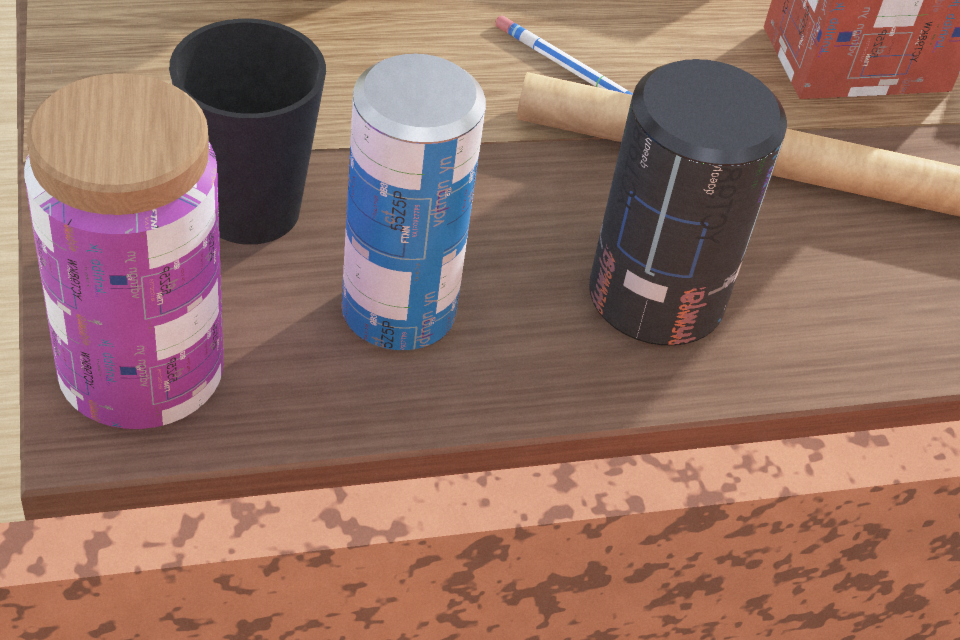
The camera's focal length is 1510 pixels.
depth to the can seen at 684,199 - 629 mm.
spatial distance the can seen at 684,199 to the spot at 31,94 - 350 mm.
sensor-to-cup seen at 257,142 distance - 659 mm.
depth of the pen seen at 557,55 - 825 mm.
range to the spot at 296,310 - 693 mm.
